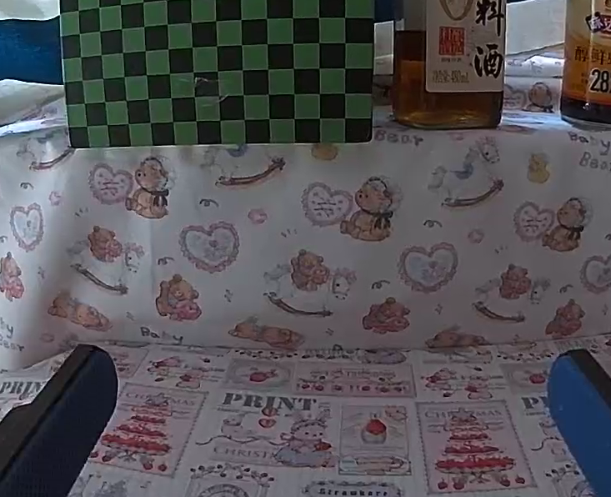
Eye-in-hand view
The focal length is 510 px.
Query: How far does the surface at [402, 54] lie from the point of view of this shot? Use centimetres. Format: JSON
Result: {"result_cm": 29.2}
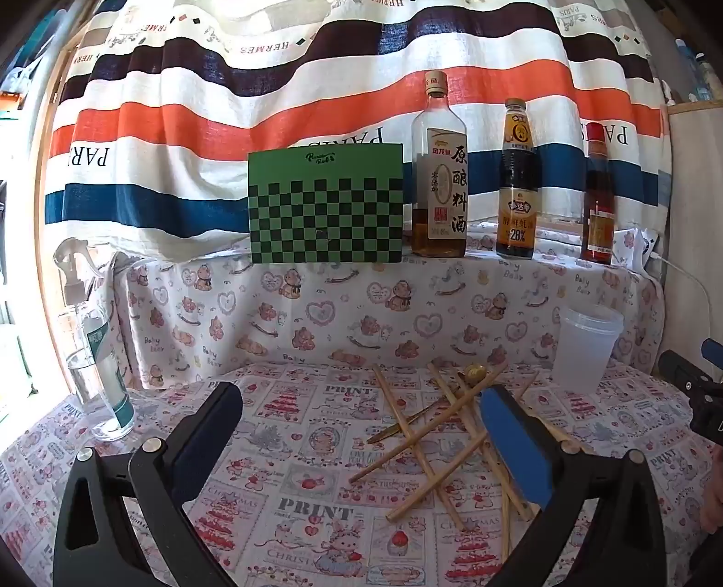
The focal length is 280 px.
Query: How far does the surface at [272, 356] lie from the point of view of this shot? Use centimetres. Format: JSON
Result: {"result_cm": 36.9}
